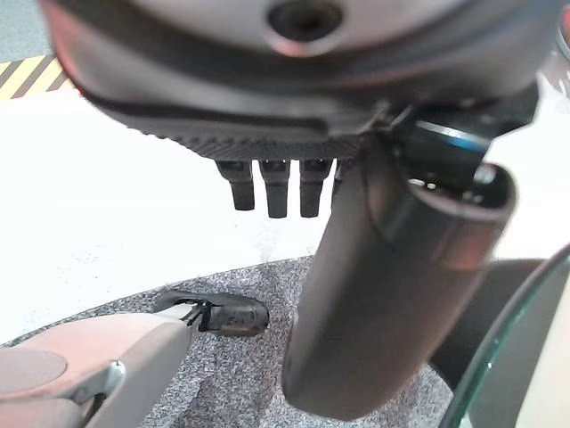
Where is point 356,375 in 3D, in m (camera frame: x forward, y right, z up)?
(0.078, 0.017, -0.042)

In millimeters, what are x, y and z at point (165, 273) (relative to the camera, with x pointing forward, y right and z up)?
(493, -238, -81)

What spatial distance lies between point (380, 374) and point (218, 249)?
18.47 inches

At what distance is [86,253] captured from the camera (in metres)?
0.482

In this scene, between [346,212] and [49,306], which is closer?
[346,212]

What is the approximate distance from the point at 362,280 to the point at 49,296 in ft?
1.971

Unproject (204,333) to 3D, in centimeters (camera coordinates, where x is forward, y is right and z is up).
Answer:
(48.3, -16.4, -18.7)

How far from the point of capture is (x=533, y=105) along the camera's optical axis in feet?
0.170

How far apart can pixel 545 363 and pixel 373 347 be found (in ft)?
0.530

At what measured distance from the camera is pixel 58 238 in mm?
480

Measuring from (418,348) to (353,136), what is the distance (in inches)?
2.13

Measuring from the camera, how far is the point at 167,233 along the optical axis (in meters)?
0.503

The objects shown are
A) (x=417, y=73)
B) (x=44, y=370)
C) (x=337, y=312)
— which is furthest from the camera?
(x=44, y=370)

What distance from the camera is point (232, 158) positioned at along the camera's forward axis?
0.089m

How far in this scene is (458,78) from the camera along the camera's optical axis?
1.86 inches

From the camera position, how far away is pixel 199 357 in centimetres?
47.4

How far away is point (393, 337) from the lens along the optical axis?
2.62 inches

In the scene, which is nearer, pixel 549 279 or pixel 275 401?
pixel 549 279

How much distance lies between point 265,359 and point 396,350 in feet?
1.558

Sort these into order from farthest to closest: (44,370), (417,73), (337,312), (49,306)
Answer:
(49,306)
(44,370)
(337,312)
(417,73)

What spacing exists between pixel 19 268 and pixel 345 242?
0.633 m

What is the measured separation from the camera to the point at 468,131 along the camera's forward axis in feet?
0.164

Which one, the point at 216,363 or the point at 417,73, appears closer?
the point at 417,73
